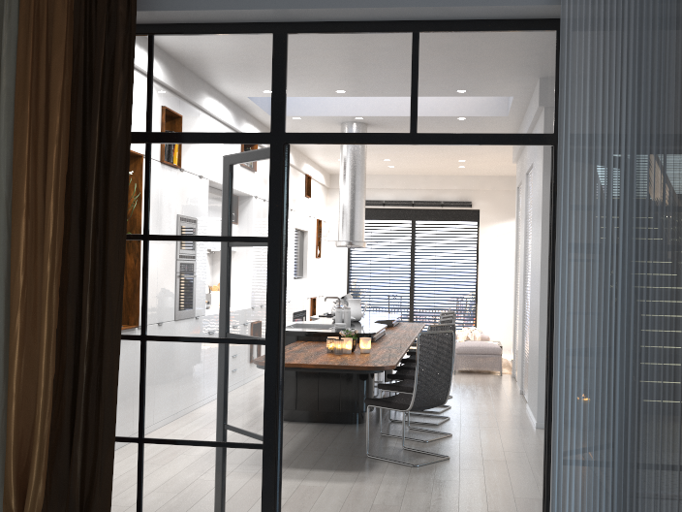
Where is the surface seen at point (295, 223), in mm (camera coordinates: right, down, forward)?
(-726, -522, 13885)

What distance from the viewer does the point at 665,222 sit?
149 inches

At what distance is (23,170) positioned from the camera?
4170 millimetres

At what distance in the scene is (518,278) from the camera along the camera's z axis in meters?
11.7

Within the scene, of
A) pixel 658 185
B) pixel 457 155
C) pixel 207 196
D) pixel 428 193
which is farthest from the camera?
pixel 428 193

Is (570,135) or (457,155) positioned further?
(457,155)

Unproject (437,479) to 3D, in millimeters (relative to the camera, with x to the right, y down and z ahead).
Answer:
(685, 1586, 6068)

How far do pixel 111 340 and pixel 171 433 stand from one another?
2.17 ft

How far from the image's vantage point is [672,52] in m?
3.82

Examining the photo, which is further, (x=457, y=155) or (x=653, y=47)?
(x=457, y=155)

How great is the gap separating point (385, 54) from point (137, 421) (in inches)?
87.9

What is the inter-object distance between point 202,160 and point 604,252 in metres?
2.02

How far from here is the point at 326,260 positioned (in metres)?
17.0

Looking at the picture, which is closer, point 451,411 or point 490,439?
point 490,439

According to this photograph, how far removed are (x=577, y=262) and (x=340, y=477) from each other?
291 centimetres

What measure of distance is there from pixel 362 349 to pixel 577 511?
11.0 feet

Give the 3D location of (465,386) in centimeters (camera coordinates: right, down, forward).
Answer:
(161, 169, 1108)

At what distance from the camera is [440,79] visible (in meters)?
4.21

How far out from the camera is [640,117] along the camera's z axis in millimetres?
3820

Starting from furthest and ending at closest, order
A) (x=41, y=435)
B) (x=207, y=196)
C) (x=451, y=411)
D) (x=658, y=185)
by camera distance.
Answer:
(x=451, y=411) > (x=207, y=196) > (x=41, y=435) > (x=658, y=185)

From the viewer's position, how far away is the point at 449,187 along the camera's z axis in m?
16.6

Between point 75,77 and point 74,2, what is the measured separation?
363 millimetres

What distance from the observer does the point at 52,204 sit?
13.5 feet
